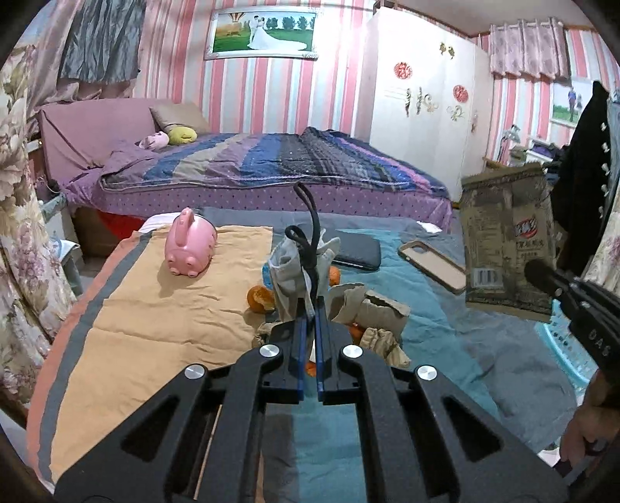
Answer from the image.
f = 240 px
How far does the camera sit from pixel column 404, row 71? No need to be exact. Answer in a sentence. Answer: Relative to the camera, pixel column 404, row 71 sits at a depth of 1768 millimeters.
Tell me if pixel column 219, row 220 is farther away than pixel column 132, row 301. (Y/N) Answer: Y
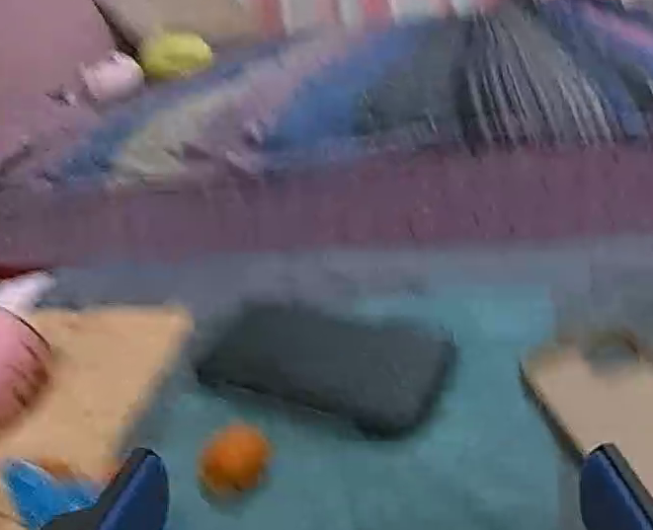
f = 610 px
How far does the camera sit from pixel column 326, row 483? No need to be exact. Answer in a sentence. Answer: Relative to the camera, pixel column 326, row 483 sits at a depth of 294 millimeters.
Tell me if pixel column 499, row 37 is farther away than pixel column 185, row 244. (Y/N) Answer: Y
